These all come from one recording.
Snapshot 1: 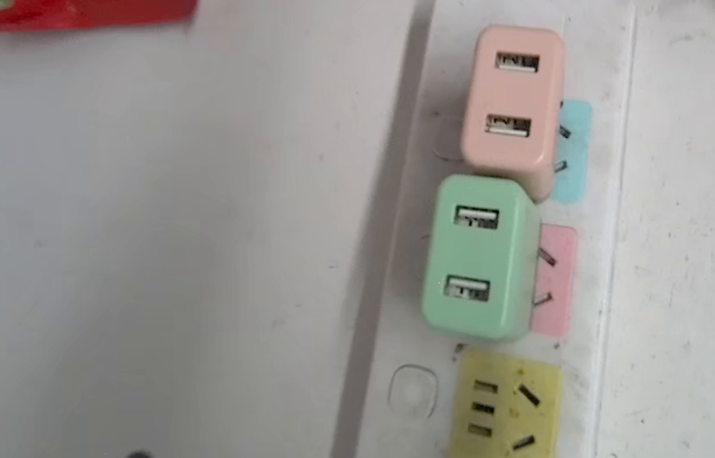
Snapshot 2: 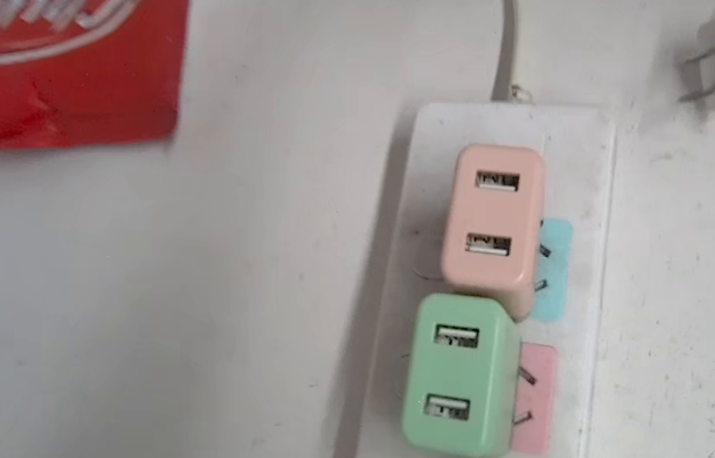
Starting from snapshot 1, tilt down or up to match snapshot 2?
up
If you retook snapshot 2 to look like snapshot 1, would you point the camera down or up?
down
